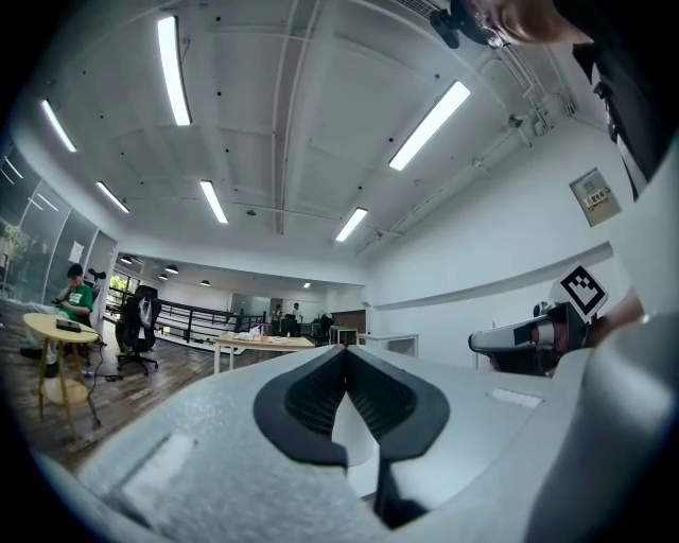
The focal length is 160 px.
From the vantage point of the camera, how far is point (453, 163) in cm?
187.6

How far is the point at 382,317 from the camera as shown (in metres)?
4.028

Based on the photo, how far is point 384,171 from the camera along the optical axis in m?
2.251

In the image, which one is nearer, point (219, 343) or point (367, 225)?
point (219, 343)

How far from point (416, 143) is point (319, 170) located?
1577 millimetres

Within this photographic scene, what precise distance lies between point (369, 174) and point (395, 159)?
0.919 meters

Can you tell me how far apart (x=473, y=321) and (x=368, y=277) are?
3126 millimetres

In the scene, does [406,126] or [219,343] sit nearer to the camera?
[219,343]

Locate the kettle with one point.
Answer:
(352, 430)

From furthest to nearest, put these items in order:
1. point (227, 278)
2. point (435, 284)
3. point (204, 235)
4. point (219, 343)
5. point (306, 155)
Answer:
point (227, 278) > point (204, 235) > point (435, 284) > point (306, 155) > point (219, 343)

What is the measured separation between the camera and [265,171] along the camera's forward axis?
2.439 m

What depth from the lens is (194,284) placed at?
13.694ft

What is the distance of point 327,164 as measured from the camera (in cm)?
227.7

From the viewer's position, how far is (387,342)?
11.728 feet

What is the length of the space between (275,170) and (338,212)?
1570mm

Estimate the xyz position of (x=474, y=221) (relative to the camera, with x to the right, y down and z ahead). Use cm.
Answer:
(204.7, -71.5, 200.5)

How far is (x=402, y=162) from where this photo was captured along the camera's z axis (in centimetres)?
157.6

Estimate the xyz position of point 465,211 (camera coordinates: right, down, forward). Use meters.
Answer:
(2.012, -0.913, 2.162)
